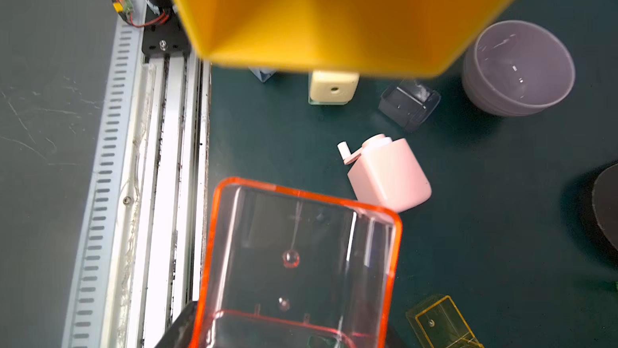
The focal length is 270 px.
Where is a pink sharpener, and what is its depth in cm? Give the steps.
Pixel: (387, 178)
Edge pixels: (372, 137), (401, 211)
Span in pixels = sqrt((401 - 372)^2 + (211 - 137)^2) = 79 px
Physical span ≈ 7.9 cm
Distance from the camera = focal length * physical span / span in pixels = 270 * 7.9 / 79 = 27.0 cm
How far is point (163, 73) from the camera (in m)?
0.40
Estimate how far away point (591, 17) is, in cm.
42.6
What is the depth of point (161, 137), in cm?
37.1
